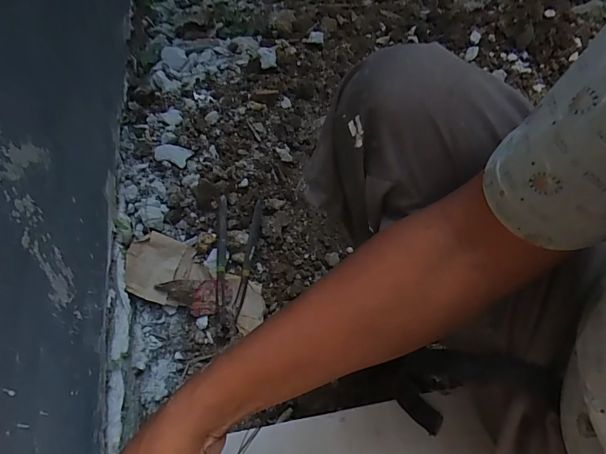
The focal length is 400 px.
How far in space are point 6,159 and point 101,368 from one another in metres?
0.26

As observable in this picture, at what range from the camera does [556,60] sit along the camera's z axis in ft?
2.86

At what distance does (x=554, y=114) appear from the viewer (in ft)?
0.70

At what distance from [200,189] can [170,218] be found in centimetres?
7.1

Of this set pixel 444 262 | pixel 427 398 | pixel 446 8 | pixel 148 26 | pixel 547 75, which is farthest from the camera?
pixel 446 8

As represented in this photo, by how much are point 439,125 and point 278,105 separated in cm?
53.3

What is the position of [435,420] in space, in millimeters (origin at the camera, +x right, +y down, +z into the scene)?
(148, 216, 453)

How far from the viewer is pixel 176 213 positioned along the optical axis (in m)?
0.68

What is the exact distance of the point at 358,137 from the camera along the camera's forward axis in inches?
12.75

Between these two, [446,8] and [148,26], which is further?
[446,8]

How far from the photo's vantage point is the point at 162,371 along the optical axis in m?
0.61

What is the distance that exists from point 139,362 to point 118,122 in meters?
0.42

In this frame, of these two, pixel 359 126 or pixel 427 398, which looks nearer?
pixel 359 126

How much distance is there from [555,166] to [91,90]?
656 millimetres

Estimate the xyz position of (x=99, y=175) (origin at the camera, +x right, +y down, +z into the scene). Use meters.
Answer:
(-0.299, -0.076, 0.595)

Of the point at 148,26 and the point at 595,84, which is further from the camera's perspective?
the point at 148,26

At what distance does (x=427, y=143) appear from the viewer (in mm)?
299

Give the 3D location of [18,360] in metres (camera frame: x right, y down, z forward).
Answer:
(-0.220, 0.103, 0.313)

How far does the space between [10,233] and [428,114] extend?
0.34 m

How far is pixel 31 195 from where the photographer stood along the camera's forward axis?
37.1 cm

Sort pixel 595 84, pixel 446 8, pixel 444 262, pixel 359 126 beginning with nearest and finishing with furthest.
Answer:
pixel 595 84
pixel 444 262
pixel 359 126
pixel 446 8

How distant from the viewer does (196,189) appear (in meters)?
0.68

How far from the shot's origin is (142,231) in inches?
26.13
